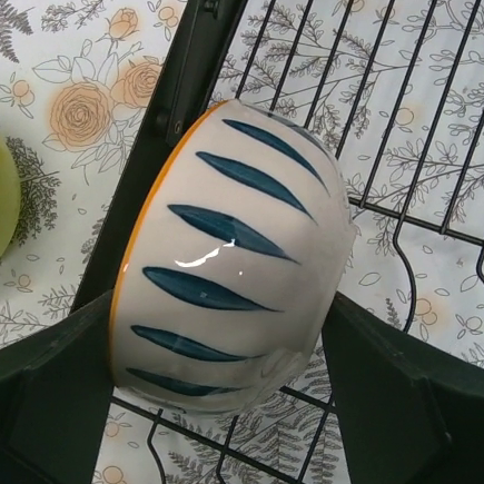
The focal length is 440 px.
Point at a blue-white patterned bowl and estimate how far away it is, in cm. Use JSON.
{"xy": [243, 237], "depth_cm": 10.8}
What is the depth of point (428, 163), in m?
0.210
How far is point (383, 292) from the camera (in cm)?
21.1
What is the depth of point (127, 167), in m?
0.164
